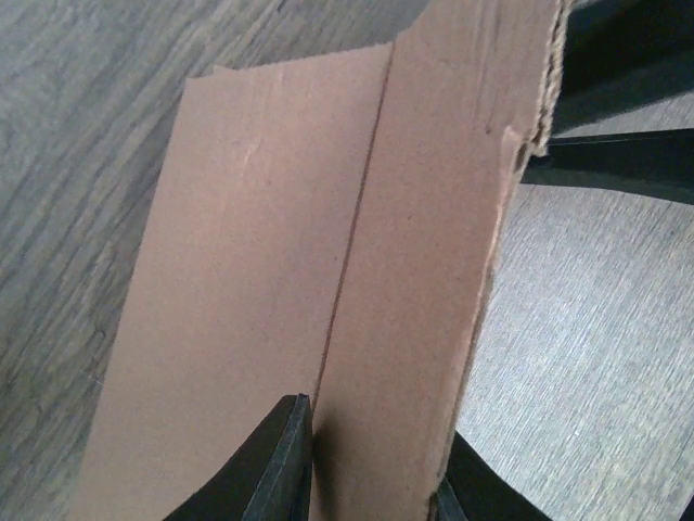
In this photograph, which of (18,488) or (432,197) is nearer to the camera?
(432,197)

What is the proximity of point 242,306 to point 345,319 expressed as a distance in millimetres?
37

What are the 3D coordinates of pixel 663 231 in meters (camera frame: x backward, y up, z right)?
(-0.209, 0.016, 0.155)

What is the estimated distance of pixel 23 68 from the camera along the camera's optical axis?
0.666 ft

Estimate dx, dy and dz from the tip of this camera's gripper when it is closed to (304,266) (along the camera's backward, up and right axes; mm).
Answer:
(-10, 34, -12)

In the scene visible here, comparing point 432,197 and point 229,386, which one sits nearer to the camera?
point 432,197

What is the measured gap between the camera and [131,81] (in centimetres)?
20.4

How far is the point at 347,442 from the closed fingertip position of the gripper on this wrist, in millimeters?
14

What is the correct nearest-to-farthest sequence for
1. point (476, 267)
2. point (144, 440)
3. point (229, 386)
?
point (476, 267) → point (229, 386) → point (144, 440)

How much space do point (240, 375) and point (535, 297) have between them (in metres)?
0.152

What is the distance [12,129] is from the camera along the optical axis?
0.661 feet

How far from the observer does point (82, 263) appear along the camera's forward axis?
0.200 metres

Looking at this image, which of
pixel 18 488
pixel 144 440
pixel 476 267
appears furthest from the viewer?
pixel 18 488

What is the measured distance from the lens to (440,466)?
0.060 metres

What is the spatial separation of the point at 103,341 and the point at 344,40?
0.608 feet

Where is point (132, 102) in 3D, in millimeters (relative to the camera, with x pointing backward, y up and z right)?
(-204, 78, -106)

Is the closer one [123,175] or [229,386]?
[229,386]

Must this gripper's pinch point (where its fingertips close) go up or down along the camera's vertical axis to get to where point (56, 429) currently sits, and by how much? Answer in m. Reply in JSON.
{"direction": "down", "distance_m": 0.042}

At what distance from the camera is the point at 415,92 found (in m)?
0.089

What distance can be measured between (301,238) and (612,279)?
173 millimetres

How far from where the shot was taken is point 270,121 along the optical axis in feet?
0.400

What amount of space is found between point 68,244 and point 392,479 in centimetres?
19.7

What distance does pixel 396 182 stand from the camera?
0.087m

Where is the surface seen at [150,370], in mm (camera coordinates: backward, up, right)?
(-139, -35, -66)

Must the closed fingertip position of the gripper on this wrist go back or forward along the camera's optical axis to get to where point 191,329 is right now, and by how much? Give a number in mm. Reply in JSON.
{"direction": "forward", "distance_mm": 33}

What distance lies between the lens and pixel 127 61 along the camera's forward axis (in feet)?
0.672

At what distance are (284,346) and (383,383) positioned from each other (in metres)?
0.037
